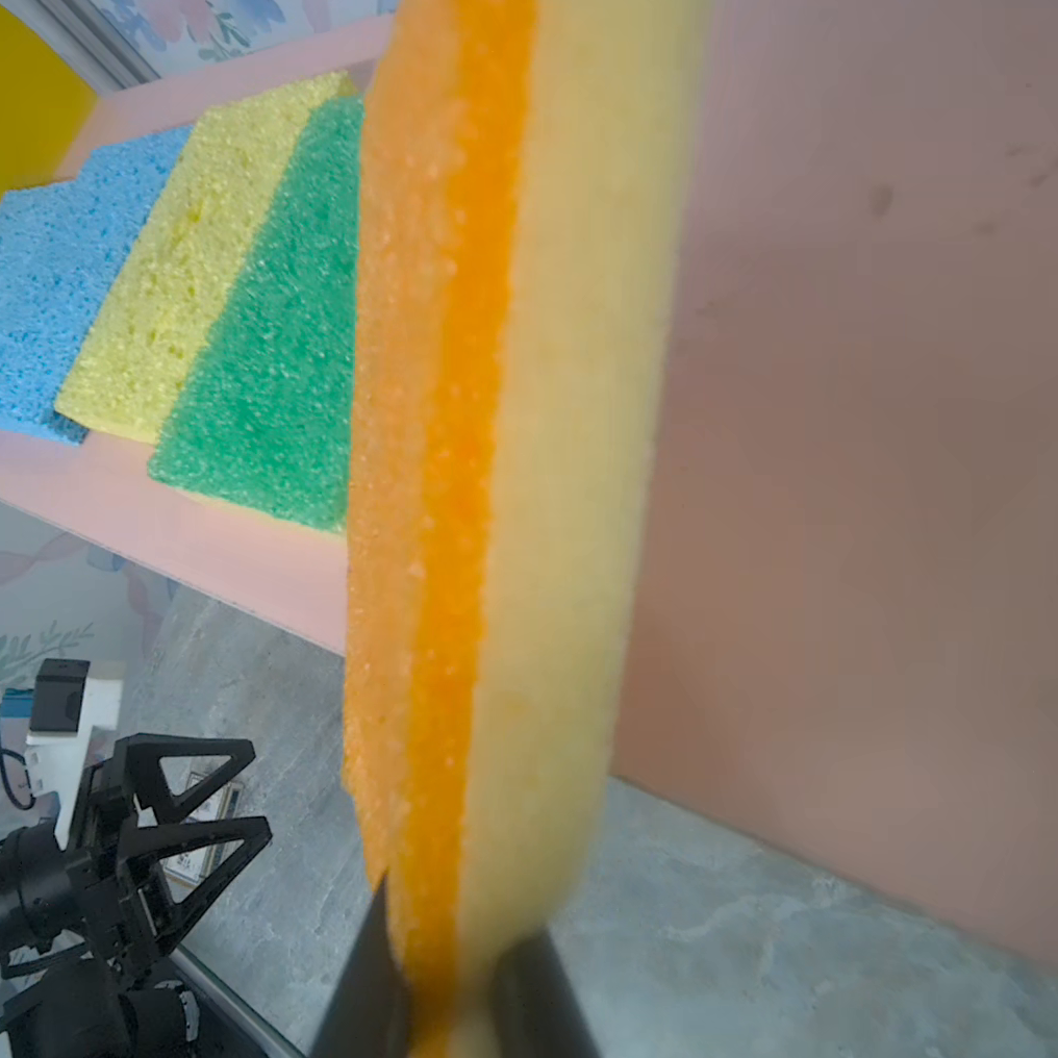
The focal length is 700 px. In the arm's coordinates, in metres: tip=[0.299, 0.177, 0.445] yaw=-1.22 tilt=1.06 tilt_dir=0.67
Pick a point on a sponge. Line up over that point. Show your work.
Sponge: at (147, 336)
Where the gripper would land: (444, 900)
Error right in the image ≈ -0.110 m
Error up in the image ≈ 0.147 m
Image right, in the arm's axes = (cos(yaw), sin(yaw)) = (cos(-1.22), sin(-1.22)) = (0.344, -0.939)
Image up, in the arm's axes = (-sin(yaw), cos(yaw)) = (0.939, 0.344)
Move = error right × image right + error up × image up = -0.110 × (0.344, -0.939) + 0.147 × (0.939, 0.344) = (0.100, 0.154) m
Target = tip + move = (0.299, 0.177) + (0.100, 0.154) = (0.399, 0.331) m
Length of the move = √(0.100² + 0.154²) = 0.184 m
Already lined up (within 0.02 m)? 0.184 ≥ 0.02, so no
